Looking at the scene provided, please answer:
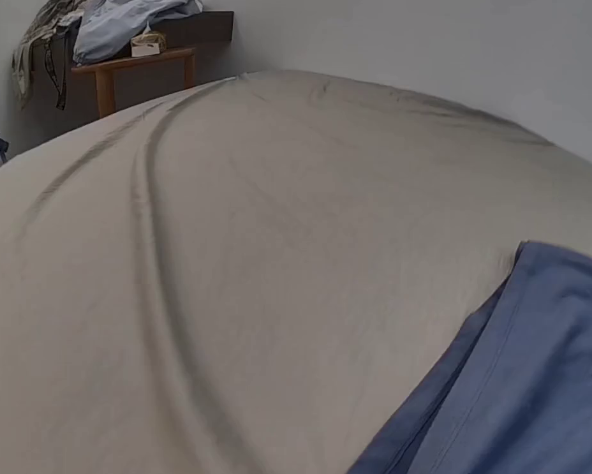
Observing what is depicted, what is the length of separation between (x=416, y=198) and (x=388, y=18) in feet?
3.302

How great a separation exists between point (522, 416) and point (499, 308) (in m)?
0.111

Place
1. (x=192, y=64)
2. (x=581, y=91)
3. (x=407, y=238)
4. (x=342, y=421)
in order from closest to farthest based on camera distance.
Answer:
(x=342, y=421) < (x=407, y=238) < (x=581, y=91) < (x=192, y=64)

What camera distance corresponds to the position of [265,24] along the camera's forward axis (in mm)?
1388

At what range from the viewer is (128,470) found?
176mm

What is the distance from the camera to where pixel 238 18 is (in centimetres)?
143.3

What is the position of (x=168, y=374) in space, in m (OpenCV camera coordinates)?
(-0.093, 0.090, 0.235)

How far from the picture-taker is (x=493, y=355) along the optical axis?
238mm

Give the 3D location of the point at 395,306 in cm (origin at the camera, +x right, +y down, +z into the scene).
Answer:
(8.5, 5.9, 29.9)

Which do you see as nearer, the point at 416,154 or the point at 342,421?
the point at 342,421

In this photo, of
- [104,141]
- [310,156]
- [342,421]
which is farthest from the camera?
[104,141]

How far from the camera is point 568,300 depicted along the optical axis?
0.946ft

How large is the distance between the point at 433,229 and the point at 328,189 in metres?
0.146

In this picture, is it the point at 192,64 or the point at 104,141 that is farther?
the point at 192,64

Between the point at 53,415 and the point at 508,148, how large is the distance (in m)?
0.989

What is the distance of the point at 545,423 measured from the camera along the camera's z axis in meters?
0.188

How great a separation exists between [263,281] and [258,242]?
2.41 inches

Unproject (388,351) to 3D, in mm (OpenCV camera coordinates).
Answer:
(69, 85, 257)

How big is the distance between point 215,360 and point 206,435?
6.0cm

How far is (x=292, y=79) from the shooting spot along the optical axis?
1208mm

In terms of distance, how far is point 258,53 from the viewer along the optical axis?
1.468 metres

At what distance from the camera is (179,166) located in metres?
0.533

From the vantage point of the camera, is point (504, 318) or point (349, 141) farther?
point (349, 141)
